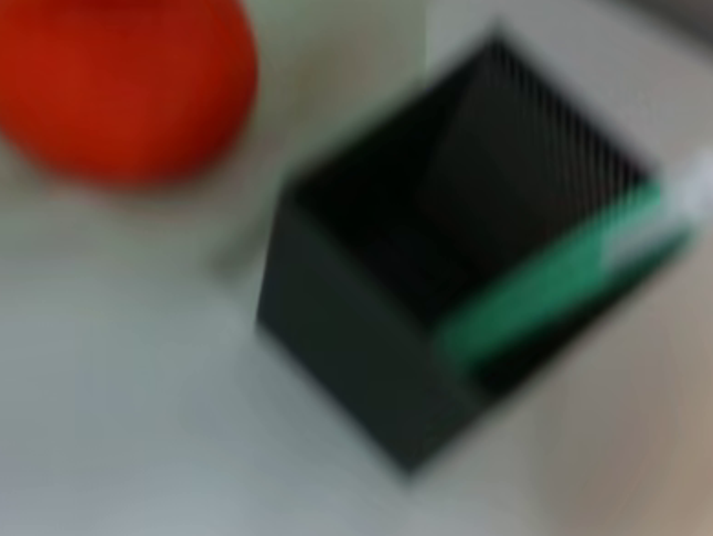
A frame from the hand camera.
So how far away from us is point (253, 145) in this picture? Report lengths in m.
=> 0.357 meters
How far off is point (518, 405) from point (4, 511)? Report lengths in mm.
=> 155 millimeters
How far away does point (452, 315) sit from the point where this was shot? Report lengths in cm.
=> 34.6 centimeters
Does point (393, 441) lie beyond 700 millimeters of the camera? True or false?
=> false
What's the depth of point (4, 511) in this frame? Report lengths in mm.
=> 312 millimeters
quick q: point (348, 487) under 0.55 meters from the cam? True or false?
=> true
